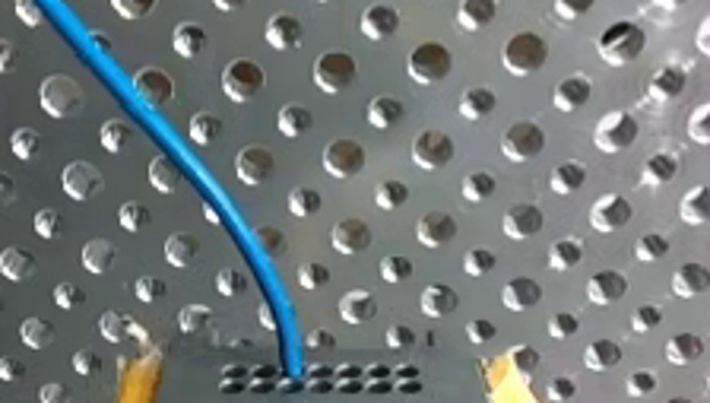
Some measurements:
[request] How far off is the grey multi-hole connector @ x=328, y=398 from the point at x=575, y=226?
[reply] 0.118m
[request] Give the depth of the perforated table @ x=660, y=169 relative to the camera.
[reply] 0.223m
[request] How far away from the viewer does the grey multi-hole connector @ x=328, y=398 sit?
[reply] 0.124m
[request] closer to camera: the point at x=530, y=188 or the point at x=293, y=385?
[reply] The point at x=293, y=385
